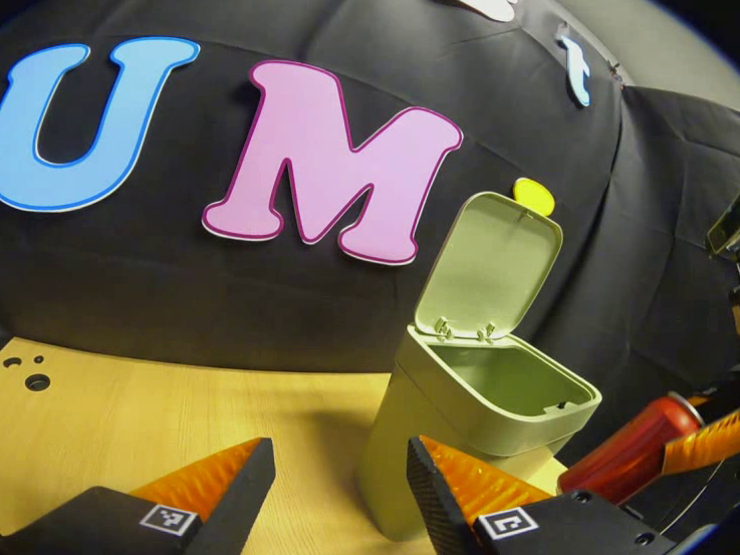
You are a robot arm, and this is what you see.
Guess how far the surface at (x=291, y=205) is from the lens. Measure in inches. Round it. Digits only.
18
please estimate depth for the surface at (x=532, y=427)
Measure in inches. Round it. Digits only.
8
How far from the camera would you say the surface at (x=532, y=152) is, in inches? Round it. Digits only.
23
